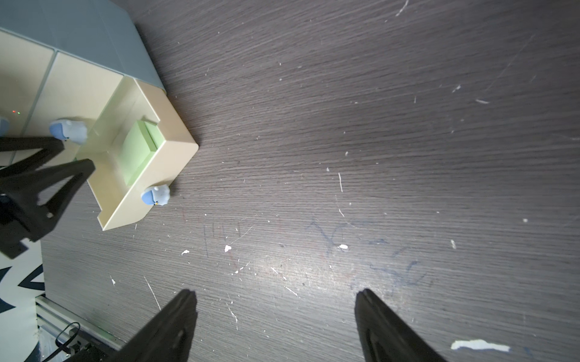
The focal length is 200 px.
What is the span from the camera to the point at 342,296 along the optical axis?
19.5 cm

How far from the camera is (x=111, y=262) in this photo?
0.361m

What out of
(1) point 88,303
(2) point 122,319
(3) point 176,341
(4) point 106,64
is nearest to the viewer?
(3) point 176,341

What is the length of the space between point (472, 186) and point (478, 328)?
9.9cm

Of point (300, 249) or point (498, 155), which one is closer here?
point (498, 155)

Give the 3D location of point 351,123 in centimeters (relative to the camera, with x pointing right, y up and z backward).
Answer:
(5.4, 4.8, -18.4)

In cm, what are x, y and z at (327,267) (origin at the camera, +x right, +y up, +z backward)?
(3.6, -7.8, -19.9)

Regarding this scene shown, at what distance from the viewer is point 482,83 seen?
14.8 cm

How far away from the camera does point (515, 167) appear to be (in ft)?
0.473

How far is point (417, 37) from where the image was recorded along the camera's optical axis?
16.2 centimetres

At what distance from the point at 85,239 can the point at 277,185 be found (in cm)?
45.9

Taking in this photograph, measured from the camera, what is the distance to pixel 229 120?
9.34 inches

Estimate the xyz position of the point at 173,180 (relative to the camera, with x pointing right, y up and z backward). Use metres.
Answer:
(-0.164, 0.001, -0.281)

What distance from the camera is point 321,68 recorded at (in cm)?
19.2

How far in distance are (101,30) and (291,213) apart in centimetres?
29.2

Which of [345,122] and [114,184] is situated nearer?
[345,122]

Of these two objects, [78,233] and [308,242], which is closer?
[308,242]

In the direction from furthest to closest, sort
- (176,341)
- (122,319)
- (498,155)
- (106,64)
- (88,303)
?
1. (88,303)
2. (122,319)
3. (106,64)
4. (498,155)
5. (176,341)

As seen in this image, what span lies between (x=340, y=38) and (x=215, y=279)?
28.8 centimetres

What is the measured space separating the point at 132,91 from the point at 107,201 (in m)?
0.145

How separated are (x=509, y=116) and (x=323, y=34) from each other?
152 mm

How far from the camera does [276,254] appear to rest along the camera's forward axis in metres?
0.222

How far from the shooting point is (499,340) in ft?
0.501
